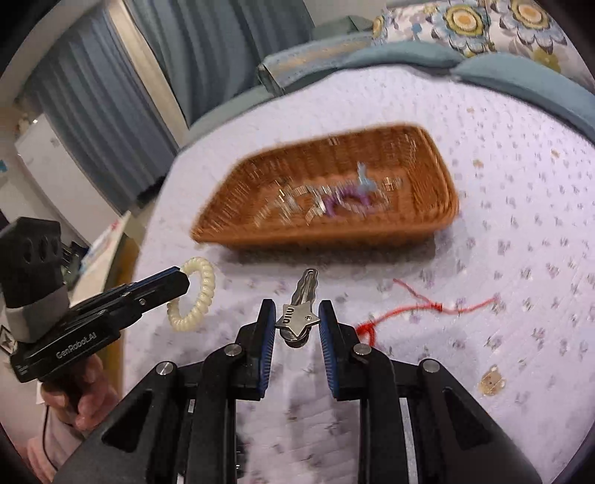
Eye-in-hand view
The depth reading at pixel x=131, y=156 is 175 centimetres.
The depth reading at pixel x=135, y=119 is 154 centimetres.
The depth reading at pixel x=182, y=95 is 157 centimetres.
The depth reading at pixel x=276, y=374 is 17 centimetres.
